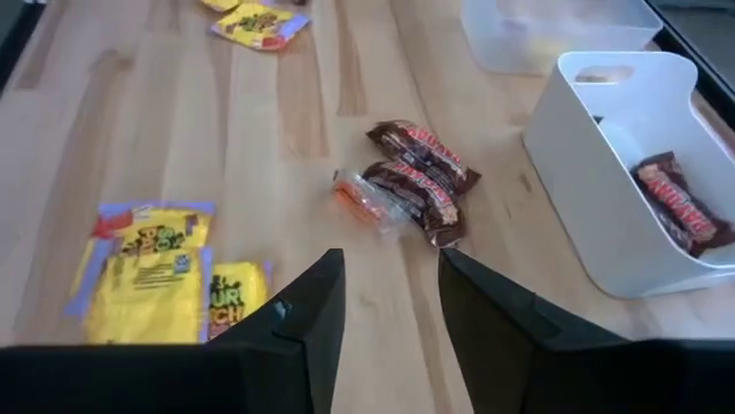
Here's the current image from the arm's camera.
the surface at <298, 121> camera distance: 34cm
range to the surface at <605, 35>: 39cm
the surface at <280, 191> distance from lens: 30cm
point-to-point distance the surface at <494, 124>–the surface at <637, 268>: 18cm
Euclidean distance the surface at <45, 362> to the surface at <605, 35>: 49cm
